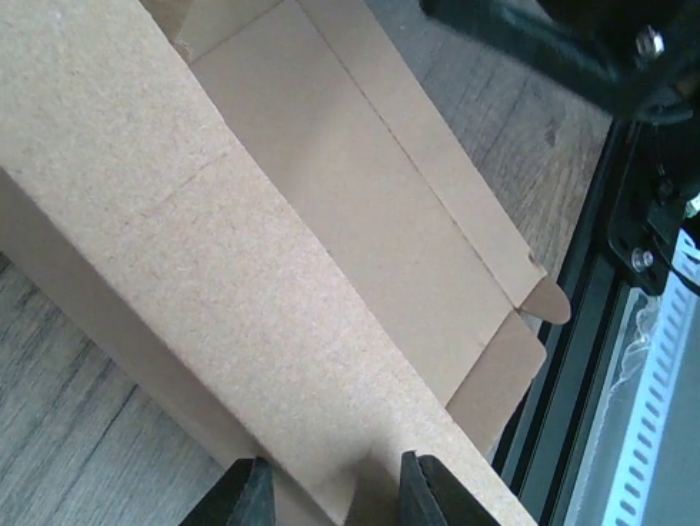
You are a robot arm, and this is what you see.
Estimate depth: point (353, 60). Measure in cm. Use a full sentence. Relative to the camera, point (353, 60) sits at a depth of 26.4 cm.
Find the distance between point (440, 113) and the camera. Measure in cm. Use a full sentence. Looking through the camera, point (440, 113) is about 29.6 cm away.
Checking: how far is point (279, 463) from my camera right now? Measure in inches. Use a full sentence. Point (279, 463) has a depth from the camera of 3.3 in.
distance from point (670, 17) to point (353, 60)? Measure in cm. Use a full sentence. Taking depth into account, point (670, 17) and point (353, 60) are 14.8 cm apart.
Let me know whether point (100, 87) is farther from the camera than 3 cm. Yes
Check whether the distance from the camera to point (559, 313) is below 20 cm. No
